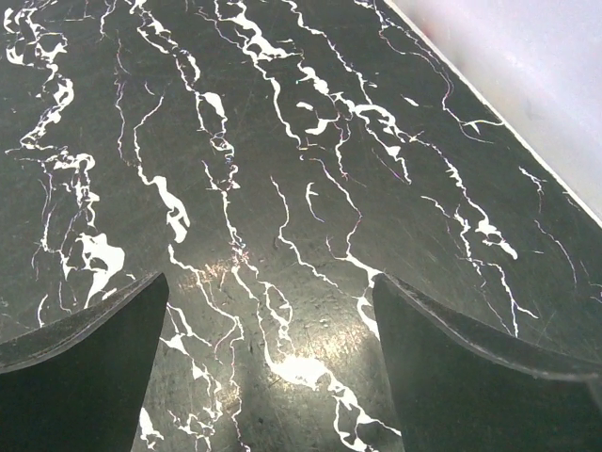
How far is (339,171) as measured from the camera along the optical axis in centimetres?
25.4

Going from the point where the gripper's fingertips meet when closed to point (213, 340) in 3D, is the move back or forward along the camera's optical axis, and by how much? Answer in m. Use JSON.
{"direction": "forward", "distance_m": 0.070}

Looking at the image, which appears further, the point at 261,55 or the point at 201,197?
the point at 261,55

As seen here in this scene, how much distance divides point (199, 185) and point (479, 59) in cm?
20.4

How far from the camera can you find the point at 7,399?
0.191 ft

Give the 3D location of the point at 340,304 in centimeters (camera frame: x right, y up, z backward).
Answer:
(2.1, -4.2, -22.1)

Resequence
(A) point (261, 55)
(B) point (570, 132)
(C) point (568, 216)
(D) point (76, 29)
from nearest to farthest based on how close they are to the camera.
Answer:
(C) point (568, 216) → (B) point (570, 132) → (A) point (261, 55) → (D) point (76, 29)

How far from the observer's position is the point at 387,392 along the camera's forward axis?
0.663ft

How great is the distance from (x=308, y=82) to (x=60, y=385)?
253 mm

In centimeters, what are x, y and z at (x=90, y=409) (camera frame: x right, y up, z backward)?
(-4.6, -4.0, -8.6)

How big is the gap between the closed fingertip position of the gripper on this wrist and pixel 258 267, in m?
0.086

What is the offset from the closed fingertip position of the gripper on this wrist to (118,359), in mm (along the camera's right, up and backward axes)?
(-35, -13, 47)

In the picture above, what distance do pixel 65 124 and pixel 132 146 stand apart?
0.063 metres

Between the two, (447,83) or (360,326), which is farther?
(447,83)

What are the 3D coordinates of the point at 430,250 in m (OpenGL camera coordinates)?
(0.071, -0.013, -0.229)

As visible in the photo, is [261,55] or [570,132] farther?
[261,55]

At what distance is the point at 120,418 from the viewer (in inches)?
4.04

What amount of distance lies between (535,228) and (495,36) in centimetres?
12.9

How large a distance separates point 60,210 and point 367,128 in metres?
0.210

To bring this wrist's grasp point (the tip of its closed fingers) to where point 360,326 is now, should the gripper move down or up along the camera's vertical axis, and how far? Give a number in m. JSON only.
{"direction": "down", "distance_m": 0.031}

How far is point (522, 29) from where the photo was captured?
0.834 ft

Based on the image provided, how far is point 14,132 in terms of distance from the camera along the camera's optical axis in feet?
0.962

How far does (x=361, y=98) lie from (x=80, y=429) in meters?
0.247

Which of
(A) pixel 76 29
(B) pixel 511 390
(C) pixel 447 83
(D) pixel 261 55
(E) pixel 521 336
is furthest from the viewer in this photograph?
(A) pixel 76 29

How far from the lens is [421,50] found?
28.7 centimetres

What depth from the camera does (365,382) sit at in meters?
0.205

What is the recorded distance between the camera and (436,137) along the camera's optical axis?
0.845 feet
